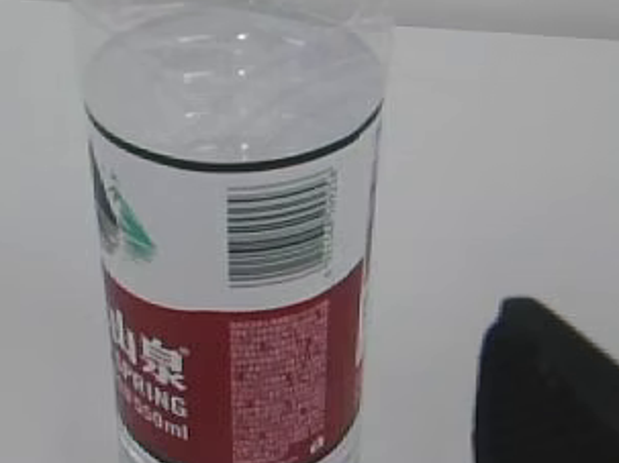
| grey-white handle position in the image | Not in view |
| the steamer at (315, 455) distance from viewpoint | No steamer in view |
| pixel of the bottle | (237, 288) |
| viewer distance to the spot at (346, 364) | 9.2 in |
